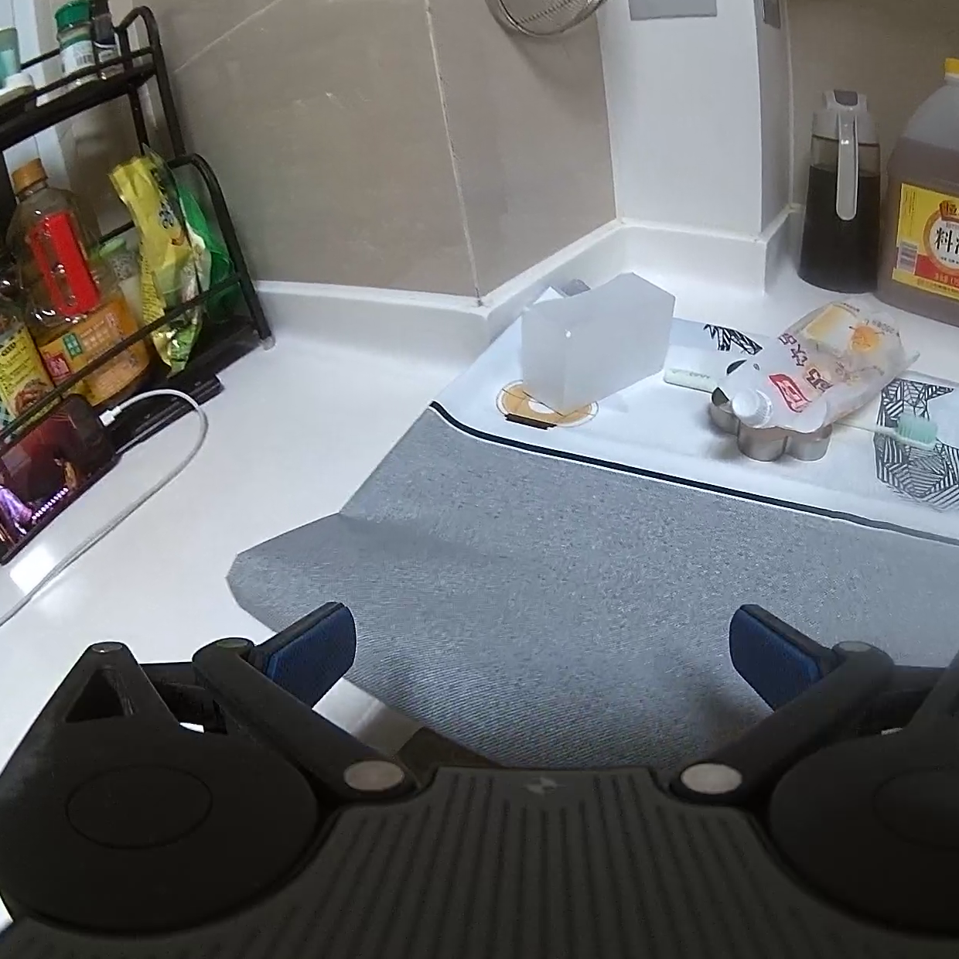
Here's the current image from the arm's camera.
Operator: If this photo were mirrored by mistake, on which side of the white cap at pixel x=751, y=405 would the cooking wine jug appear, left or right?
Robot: left
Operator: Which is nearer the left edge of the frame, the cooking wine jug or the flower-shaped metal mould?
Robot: the flower-shaped metal mould
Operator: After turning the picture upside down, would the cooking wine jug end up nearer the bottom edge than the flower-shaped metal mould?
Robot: yes
